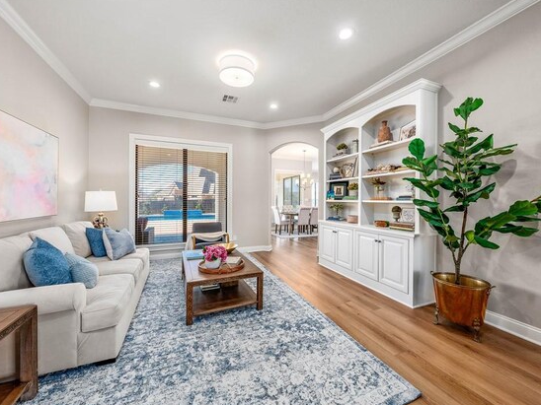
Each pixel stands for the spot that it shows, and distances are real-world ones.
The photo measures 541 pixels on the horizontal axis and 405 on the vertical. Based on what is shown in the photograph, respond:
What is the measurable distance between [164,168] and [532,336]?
5.50 m

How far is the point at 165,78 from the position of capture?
3427 mm

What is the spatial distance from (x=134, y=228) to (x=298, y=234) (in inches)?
192

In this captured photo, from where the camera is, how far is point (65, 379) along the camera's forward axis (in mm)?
1593

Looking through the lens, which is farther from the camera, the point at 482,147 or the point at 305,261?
the point at 305,261

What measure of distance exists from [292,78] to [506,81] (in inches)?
91.8

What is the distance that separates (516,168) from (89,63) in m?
4.89

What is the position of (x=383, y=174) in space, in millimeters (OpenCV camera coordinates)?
(1512, -368, 3149)

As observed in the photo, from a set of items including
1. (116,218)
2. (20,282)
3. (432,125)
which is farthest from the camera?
(116,218)

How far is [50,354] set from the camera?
1595 mm

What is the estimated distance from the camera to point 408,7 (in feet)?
6.97

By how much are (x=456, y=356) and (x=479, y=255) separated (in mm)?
1077

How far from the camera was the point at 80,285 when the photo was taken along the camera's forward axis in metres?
1.68

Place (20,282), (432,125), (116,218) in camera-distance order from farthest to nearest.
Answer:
(116,218) > (432,125) > (20,282)

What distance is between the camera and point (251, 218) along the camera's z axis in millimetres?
5435

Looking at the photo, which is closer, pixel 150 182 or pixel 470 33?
pixel 470 33

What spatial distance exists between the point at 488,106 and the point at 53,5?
4188 millimetres

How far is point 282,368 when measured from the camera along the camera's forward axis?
1714mm

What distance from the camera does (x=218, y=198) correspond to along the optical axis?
5.22m

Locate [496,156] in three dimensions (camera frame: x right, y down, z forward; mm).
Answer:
(2162, -444, 2248)

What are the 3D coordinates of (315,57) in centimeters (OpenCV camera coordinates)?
(55, -177, 288)

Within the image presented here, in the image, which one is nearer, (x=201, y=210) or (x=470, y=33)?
(x=470, y=33)

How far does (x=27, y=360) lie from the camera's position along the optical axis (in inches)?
56.6
